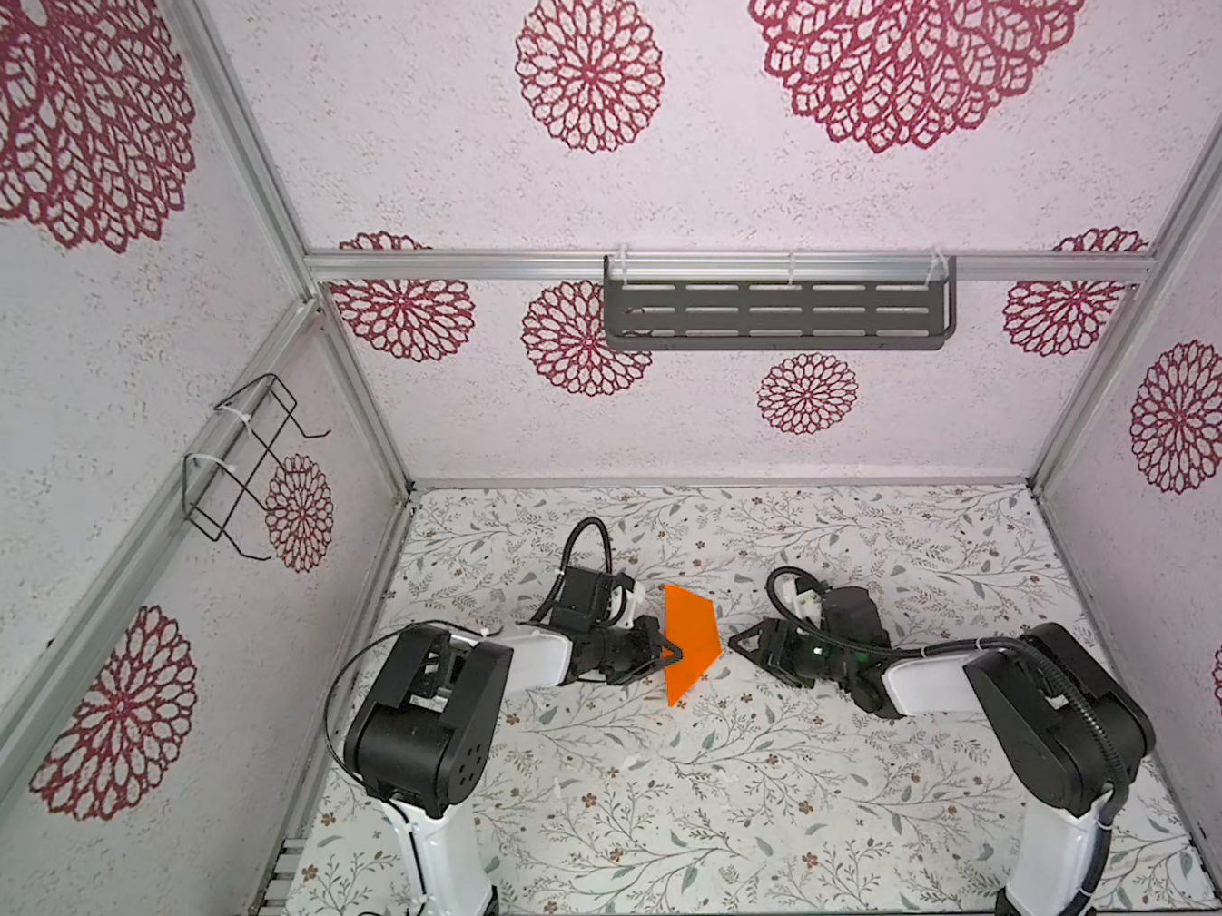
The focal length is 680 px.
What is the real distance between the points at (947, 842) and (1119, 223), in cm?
86.2
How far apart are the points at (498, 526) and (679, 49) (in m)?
0.744
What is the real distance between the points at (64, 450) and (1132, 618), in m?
1.339
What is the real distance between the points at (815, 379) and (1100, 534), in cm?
53.8
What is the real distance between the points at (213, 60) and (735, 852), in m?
1.092
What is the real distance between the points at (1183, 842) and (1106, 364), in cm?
69.2
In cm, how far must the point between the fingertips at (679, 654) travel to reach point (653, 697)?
7.3
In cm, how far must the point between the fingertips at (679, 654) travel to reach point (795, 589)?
19.2
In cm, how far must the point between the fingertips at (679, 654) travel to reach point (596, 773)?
19.6
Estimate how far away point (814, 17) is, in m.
0.745
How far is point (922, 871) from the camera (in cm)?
82.0
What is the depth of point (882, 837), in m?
0.845
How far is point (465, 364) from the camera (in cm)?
109.0
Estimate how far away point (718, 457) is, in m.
1.260
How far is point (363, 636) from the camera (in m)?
1.062
